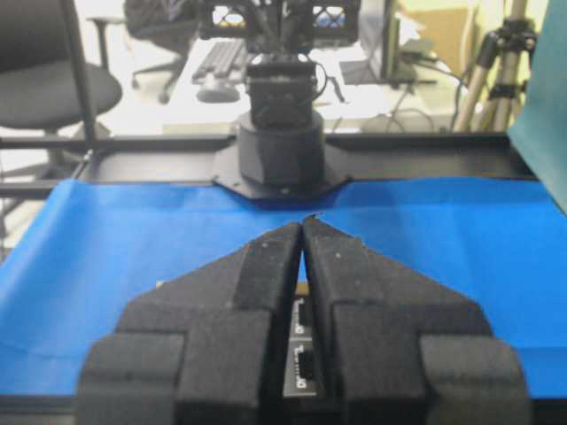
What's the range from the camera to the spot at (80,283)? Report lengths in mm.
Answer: Close to 617 millimetres.
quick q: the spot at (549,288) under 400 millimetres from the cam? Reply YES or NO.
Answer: NO
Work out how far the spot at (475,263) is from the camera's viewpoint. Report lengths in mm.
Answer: I'd say 609 millimetres.
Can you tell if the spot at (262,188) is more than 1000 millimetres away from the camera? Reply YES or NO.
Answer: NO
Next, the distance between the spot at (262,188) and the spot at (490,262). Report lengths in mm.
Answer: ~284 millimetres
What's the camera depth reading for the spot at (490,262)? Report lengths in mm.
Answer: 610 millimetres or so.
